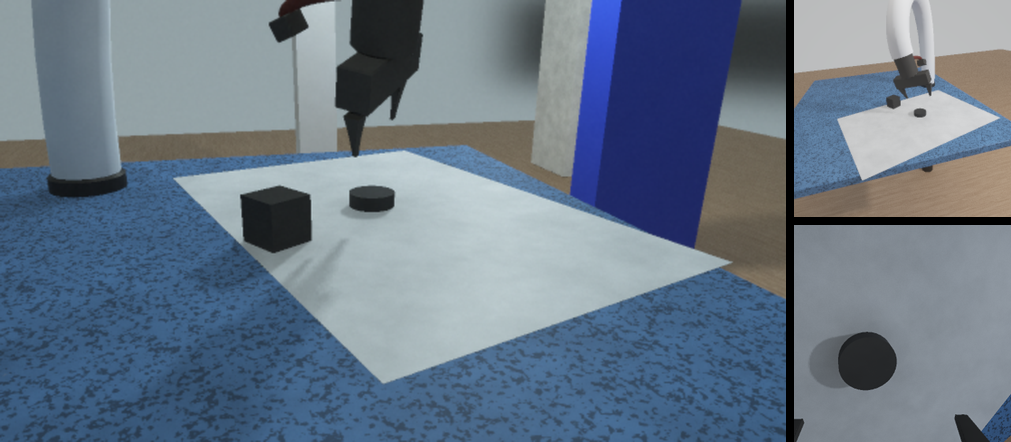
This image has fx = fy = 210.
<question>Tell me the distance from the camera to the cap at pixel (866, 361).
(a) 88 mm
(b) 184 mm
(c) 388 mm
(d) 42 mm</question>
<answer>(b) 184 mm</answer>
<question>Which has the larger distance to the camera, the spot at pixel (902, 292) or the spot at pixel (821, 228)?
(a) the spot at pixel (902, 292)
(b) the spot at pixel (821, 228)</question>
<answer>(a) the spot at pixel (902, 292)</answer>
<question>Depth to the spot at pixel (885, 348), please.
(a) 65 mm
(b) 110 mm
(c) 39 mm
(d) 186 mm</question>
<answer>(d) 186 mm</answer>
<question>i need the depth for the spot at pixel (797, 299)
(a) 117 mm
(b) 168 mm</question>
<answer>(b) 168 mm</answer>
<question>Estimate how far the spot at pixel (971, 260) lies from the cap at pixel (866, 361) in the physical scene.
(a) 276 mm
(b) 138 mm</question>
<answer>(b) 138 mm</answer>
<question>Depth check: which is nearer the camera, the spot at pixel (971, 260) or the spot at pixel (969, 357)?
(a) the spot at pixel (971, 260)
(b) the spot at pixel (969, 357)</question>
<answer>(a) the spot at pixel (971, 260)</answer>
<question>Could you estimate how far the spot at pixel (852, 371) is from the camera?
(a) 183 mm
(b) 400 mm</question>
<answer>(a) 183 mm</answer>
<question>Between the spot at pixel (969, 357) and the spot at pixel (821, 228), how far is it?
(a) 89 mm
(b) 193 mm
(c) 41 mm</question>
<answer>(b) 193 mm</answer>
